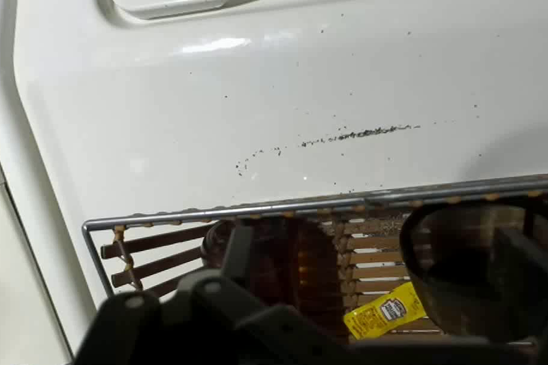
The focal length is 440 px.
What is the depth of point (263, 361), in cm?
9.2
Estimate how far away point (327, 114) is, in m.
0.30
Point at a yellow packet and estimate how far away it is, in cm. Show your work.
Pixel: (396, 308)
Opposite edges: (376, 299), (391, 330)
Apparent size = sqrt((391 - 376)^2 + (330 - 299)^2) = 34 px
Real size ≈ 3.1 cm
Depth = focal length * real size / apparent size = 440 * 3.1 / 34 = 40.1 cm
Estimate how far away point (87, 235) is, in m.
0.28
